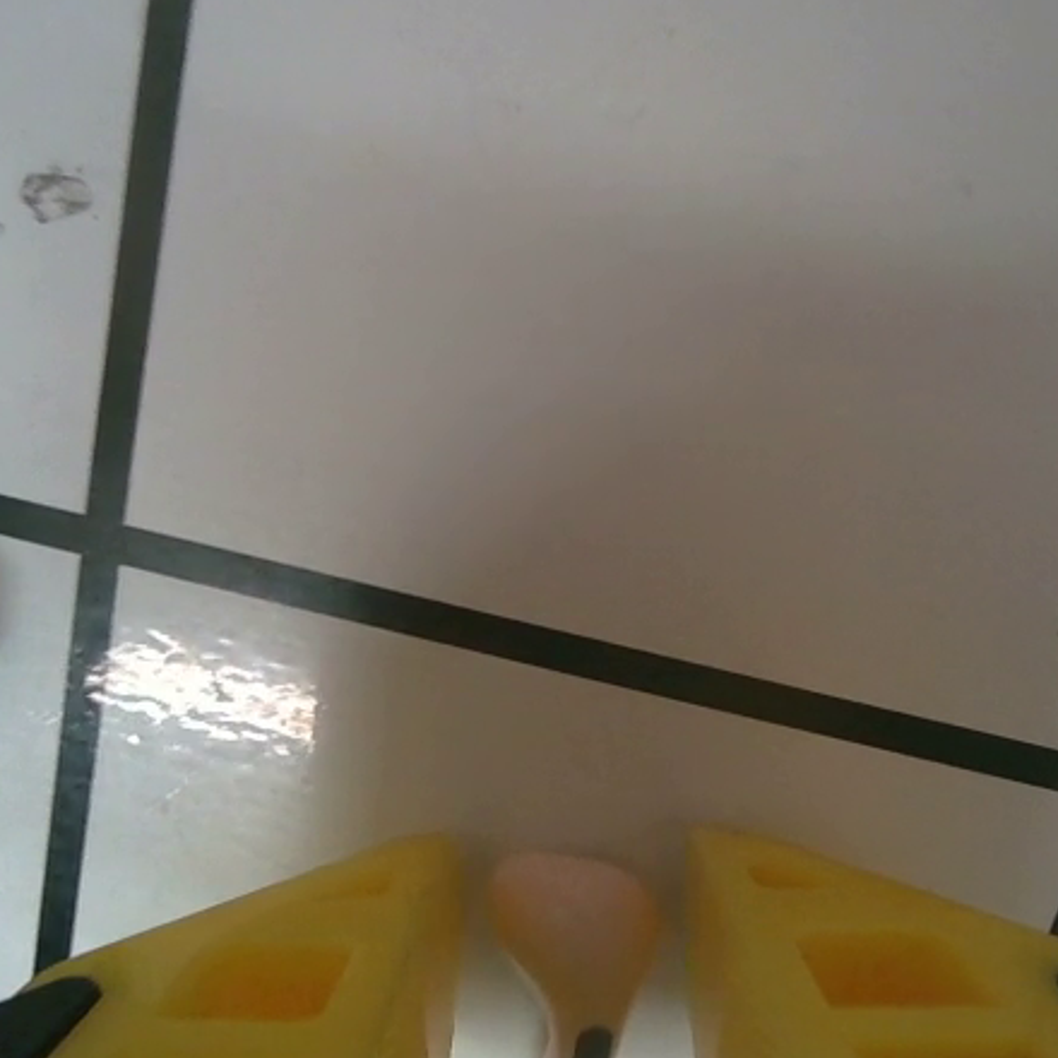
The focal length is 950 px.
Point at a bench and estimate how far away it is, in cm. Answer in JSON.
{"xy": [746, 304], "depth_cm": 8.1}
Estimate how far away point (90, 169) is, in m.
0.083
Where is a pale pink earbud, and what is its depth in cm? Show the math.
Location: (573, 926)
Opposite edges: (526, 980), (655, 951)
Size in pixels = √((655 - 526)² + (980 - 951)²) = 132 px
Physical size ≈ 1.3 cm
Depth = focal length · physical size / size in pixels = 950 · 1.3 / 132 = 9.4 cm
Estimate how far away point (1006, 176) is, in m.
0.078
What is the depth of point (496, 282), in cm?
8.2
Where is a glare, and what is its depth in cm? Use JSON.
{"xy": [212, 688], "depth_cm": 9.3}
